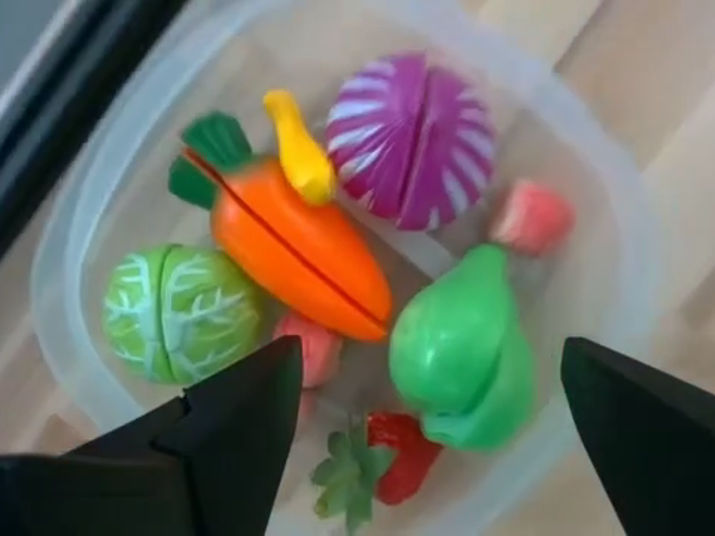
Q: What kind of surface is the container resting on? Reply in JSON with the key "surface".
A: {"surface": "light wood"}
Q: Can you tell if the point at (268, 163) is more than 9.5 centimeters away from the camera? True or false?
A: True
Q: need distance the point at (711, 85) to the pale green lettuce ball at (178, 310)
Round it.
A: 21 centimeters
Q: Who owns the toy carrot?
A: Can't tell from the photo
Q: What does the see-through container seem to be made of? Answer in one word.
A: Plastic
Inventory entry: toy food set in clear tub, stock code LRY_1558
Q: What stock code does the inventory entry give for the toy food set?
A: LRY_1558
